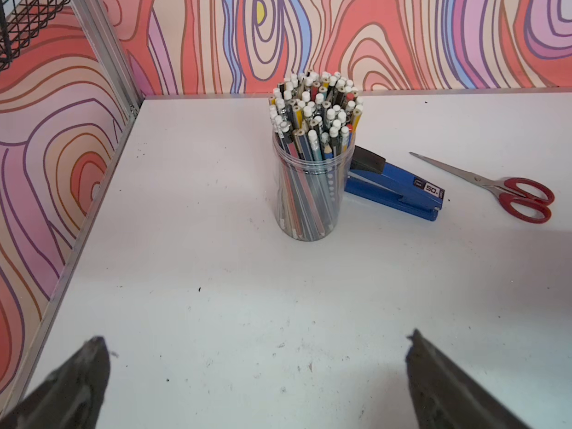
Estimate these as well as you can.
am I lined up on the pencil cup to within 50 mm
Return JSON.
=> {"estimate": false}
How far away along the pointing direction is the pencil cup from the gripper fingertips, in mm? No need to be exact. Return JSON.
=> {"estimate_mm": 219}
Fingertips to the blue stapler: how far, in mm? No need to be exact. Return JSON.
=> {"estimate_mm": 355}
